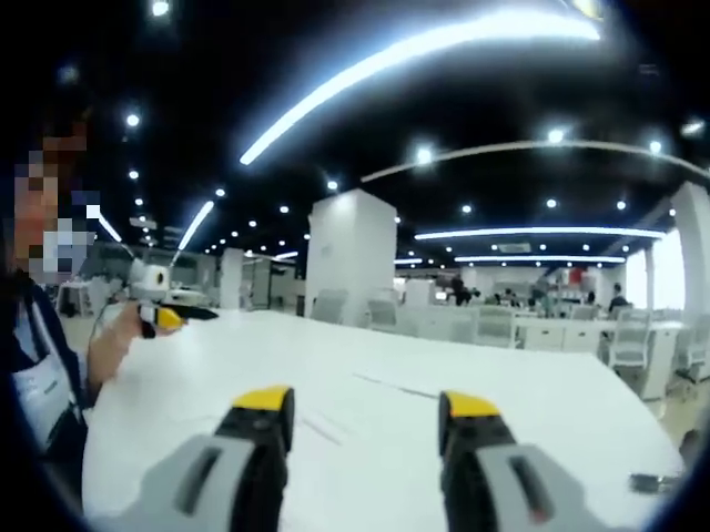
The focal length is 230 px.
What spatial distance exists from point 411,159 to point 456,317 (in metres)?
2.40

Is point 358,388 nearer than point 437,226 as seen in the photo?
Yes

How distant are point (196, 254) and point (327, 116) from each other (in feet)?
17.59

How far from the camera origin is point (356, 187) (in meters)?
3.44

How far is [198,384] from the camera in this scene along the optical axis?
0.34 meters

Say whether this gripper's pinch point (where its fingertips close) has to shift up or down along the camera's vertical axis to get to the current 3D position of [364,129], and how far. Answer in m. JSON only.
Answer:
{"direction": "up", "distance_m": 1.853}

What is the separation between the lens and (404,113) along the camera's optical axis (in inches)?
79.57

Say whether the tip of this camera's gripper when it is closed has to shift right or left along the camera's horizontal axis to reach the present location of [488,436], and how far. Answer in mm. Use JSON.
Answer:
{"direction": "right", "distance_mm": 31}

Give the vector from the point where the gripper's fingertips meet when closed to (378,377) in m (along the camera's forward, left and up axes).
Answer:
(0.382, -0.025, -0.166)

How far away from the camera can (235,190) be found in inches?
132.13

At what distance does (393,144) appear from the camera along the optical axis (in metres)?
2.55

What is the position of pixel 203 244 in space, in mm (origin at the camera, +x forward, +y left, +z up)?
(5459, 4567, 1094)

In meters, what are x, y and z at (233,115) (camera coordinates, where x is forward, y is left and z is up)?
(1.812, 1.465, 1.885)

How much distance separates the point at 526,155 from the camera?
93.78 inches

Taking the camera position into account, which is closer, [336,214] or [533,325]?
[533,325]

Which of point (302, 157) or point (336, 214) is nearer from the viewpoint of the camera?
point (302, 157)

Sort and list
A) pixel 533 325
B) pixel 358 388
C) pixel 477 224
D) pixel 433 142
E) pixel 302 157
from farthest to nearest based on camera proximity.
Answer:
pixel 477 224 → pixel 302 157 → pixel 433 142 → pixel 533 325 → pixel 358 388

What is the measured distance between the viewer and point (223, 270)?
536.0 centimetres

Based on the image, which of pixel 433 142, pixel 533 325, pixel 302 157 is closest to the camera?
pixel 533 325

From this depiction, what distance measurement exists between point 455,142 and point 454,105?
621mm

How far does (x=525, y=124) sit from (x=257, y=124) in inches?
124.95

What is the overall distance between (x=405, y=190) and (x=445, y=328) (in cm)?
310.6

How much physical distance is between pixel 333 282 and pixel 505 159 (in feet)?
10.40

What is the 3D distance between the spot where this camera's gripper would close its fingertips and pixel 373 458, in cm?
18.0

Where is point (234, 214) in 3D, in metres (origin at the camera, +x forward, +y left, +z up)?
(4.211, 2.706, 1.434)

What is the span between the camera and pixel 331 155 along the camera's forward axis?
277.2cm

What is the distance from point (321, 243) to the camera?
363.4 centimetres
